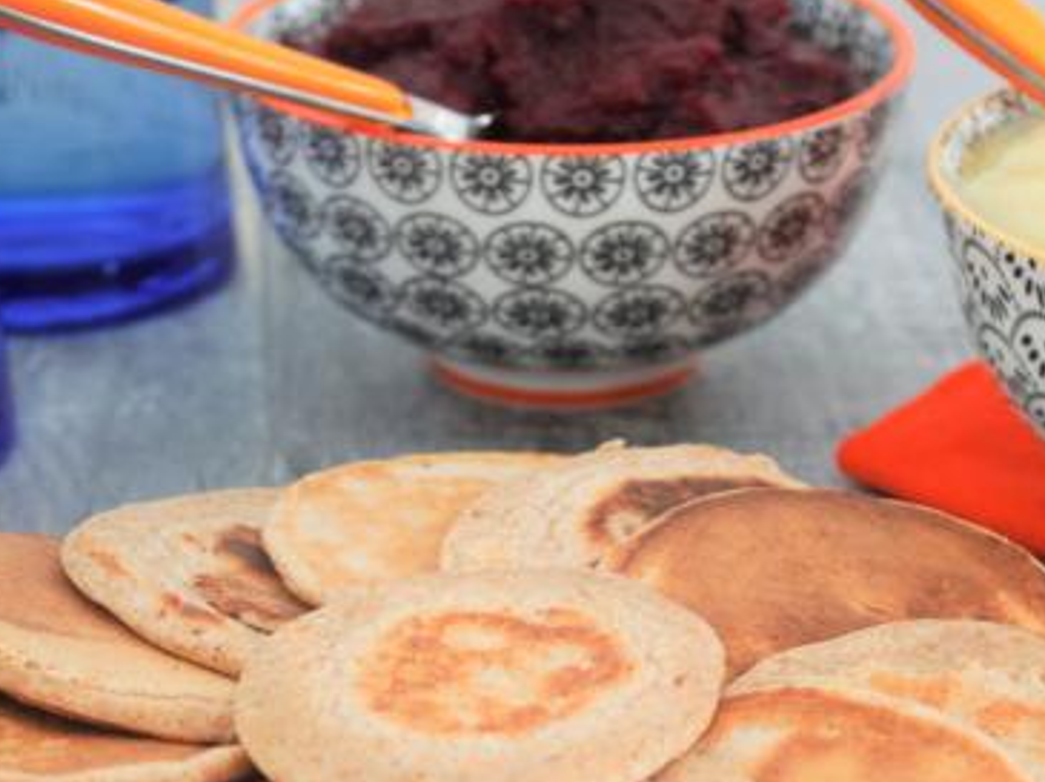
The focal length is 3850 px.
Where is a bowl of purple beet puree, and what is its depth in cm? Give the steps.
Pixel: (576, 156)
Edge pixels: (256, 173), (886, 133)
Span in pixels = sqrt((886 - 256)^2 + (173 - 133)^2) = 631 px
Actual span: about 13.8 cm
Depth = focal length * actual span / span in pixels = 3850 * 13.8 / 631 = 84.2 cm
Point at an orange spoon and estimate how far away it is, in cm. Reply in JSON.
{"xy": [176, 41], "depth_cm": 80.6}
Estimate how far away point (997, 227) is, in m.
0.780
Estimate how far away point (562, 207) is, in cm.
81.8
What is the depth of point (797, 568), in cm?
72.2
